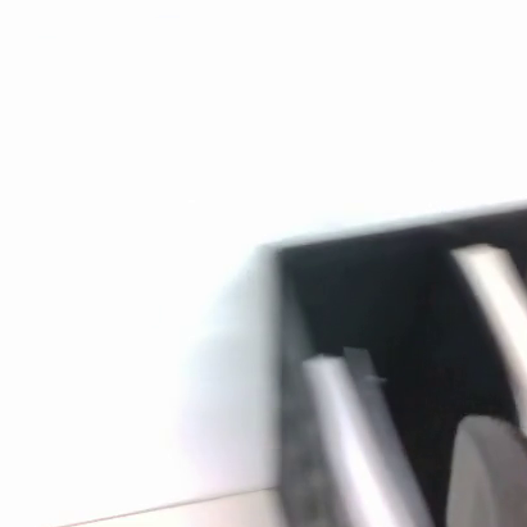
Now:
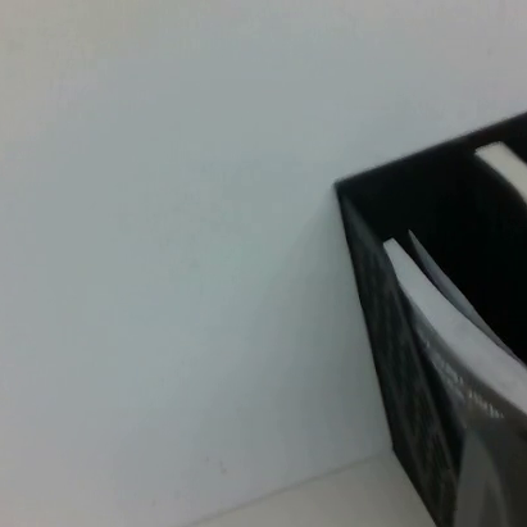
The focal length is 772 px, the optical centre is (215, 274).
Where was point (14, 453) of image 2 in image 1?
out of view
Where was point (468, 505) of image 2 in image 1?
on the gripper
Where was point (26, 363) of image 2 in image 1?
out of view
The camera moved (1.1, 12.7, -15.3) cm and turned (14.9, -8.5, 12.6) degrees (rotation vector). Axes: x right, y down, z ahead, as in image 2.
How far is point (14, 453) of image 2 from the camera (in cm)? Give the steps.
Match in image 1: out of view, so can't triangulate
Depth ≈ 59.1 cm
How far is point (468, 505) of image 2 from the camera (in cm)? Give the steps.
Match in image 1: it moves with the camera, so can't triangulate
Depth ≈ 10.9 cm
